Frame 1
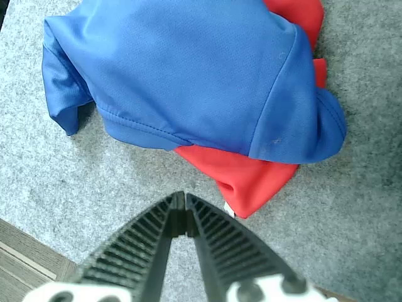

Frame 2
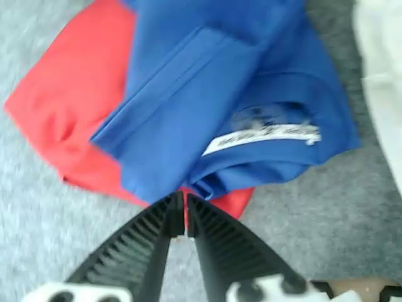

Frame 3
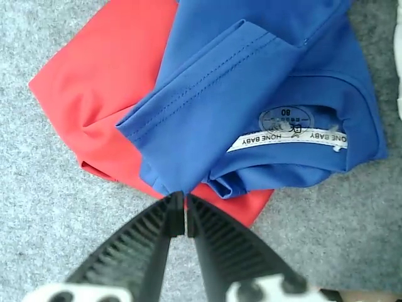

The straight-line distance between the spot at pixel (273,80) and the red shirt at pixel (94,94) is 12.6 cm.
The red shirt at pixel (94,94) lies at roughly 20.8 cm from the camera.
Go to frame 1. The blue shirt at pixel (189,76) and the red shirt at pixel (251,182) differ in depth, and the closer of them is the blue shirt.
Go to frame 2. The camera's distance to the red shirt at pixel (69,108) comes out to 20.8 cm.
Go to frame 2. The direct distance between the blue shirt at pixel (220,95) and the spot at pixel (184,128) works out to 3.1 cm.
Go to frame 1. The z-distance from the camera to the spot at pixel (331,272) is 24.4 cm.
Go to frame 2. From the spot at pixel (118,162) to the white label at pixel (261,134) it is 10.0 cm.
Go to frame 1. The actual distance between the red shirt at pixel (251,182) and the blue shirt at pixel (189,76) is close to 10.4 cm.
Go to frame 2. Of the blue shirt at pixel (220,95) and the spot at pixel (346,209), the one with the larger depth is the spot at pixel (346,209).
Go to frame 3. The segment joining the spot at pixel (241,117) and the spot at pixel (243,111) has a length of 0.4 cm.
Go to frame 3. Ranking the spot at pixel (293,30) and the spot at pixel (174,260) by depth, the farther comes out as the spot at pixel (174,260).
